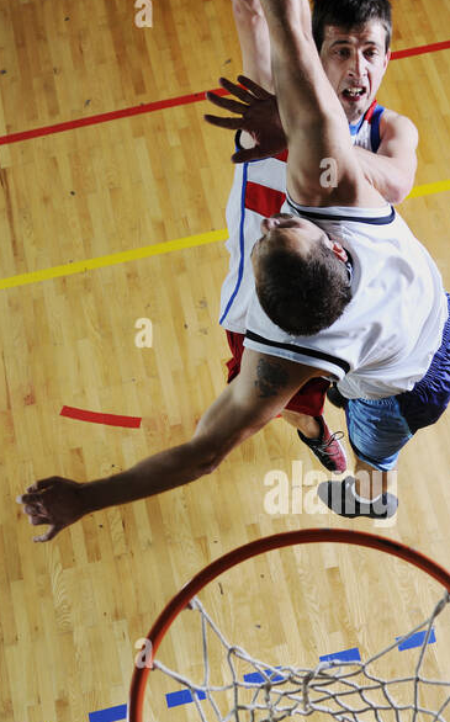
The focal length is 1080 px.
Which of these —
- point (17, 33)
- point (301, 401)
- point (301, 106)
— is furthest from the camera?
point (17, 33)

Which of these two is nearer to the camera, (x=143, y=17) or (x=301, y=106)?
(x=301, y=106)

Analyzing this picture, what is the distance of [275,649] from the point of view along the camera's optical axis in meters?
3.37

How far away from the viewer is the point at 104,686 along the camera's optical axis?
3.42 meters

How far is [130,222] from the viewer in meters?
4.42

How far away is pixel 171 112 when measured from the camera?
185 inches

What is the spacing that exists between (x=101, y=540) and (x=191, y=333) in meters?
0.87

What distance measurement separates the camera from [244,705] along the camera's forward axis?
126 inches

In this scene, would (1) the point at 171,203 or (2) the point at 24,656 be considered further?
(1) the point at 171,203

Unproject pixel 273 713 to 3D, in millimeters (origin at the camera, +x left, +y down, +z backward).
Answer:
(-136, 1042, -3104)

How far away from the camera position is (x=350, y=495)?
3.65m

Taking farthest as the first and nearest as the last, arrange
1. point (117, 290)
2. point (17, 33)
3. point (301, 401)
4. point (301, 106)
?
1. point (17, 33)
2. point (117, 290)
3. point (301, 401)
4. point (301, 106)

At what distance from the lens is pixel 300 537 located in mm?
2568

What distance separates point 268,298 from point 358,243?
355mm

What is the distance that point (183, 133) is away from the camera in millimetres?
4618

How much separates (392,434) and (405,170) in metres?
0.90

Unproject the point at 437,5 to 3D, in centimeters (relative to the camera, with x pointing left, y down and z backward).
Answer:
(-91, -148, -485)

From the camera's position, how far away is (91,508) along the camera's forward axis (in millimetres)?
2954

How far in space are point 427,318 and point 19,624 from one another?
1.66 meters

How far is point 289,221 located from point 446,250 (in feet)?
5.18

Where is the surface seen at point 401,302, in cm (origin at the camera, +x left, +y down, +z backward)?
(-48, -16, -299)

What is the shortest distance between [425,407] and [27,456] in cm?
142
